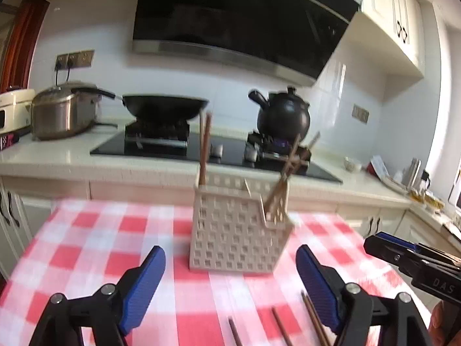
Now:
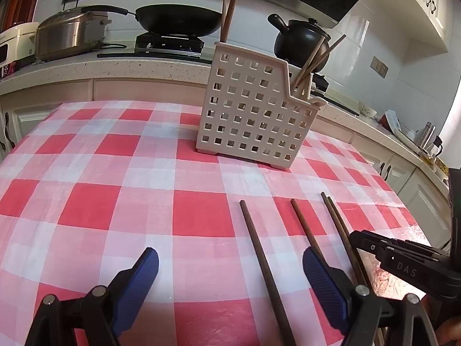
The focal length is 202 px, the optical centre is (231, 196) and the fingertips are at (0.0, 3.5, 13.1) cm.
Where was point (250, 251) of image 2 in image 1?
out of view
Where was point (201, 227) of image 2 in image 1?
[200, 343]
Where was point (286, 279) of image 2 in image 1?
out of view
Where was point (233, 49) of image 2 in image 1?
[210, 194]
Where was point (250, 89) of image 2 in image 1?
[229, 223]
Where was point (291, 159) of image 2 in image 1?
[272, 268]
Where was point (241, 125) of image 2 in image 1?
[226, 250]
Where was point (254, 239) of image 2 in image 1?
out of view
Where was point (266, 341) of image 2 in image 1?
out of view
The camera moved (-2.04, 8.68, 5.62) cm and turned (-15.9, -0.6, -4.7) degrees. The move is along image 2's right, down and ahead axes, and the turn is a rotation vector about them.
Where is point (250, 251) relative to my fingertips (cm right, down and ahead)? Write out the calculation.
Match in image 1: out of view, so can't triangulate
Estimated depth ≈ 17.1 cm
Right of the camera ≈ 1.7 cm
Down from the camera ≈ 4.8 cm
Offset = (right, down, depth) - fingertips = (1.7, 4.8, 17.1) - (0.0, 3.5, 13.1) = (1.7, 1.3, 4.0) cm
Between the fingers? no
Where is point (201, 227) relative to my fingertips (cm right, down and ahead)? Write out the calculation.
Match in image 1: (200, 343)
Lens distortion: too large to triangulate
Estimated depth ≈ 17.7 cm
Right of the camera = (x - centre x) × depth / focal length = (201 - 231) × 17.7 / 202 = -2.6 cm
Down from the camera = (y - centre y) × depth / focal length = (227 - 196) × 17.7 / 202 = 2.7 cm
Offset = (right, down, depth) - fingertips = (-2.6, 2.7, 17.7) - (0.0, 3.5, 13.1) = (-2.6, -0.8, 4.6) cm
Between the fingers? no
